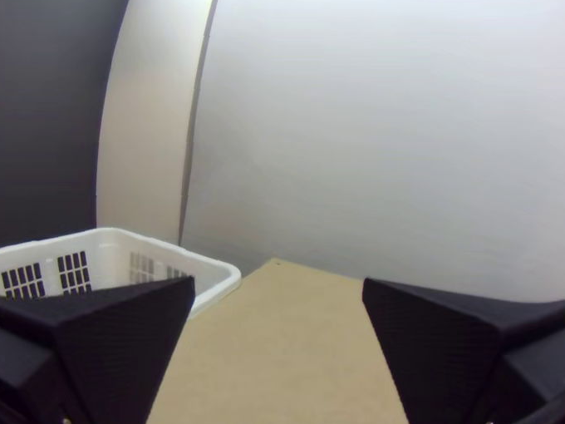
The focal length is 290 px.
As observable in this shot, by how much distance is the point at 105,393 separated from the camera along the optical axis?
0.05 m

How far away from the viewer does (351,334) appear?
0.32 m

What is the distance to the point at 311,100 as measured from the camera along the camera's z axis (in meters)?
0.67

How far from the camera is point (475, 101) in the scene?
519 millimetres

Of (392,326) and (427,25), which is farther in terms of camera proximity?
(427,25)

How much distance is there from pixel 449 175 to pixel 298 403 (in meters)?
0.58

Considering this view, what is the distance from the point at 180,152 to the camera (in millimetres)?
849

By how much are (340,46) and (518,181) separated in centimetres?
54.9

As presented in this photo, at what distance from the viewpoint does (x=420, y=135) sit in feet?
1.93

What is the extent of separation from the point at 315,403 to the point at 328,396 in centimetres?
1.6

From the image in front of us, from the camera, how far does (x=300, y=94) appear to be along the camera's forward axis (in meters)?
0.68

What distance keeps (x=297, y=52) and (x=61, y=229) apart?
1.13 meters

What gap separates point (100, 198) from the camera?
1066 mm

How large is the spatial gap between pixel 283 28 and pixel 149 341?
80.5cm

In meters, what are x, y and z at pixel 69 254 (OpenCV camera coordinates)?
(-0.473, 0.095, 0.504)

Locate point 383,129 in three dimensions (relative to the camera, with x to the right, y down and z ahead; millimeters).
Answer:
(234, -191, 618)

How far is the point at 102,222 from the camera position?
3.535 feet

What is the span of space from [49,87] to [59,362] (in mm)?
1212

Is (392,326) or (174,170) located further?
(174,170)

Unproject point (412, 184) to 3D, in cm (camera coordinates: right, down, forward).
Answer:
(29.9, -6.2, 61.0)

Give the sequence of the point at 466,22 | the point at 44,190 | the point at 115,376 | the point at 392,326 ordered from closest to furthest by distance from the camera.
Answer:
the point at 115,376
the point at 392,326
the point at 466,22
the point at 44,190

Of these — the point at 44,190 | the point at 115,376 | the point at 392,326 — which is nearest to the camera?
the point at 115,376

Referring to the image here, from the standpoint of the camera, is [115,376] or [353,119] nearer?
[115,376]
